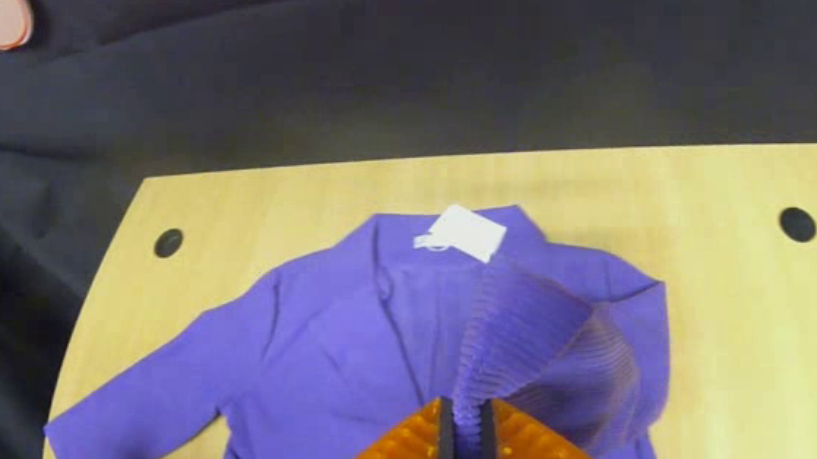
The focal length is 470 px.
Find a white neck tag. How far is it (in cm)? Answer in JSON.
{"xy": [459, 233], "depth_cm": 50.5}
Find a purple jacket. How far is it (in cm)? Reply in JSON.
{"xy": [331, 353], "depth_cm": 42.1}
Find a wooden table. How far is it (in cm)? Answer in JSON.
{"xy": [784, 367], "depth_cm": 35.2}
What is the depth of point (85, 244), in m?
0.663
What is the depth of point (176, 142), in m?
0.537
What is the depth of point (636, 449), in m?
0.326
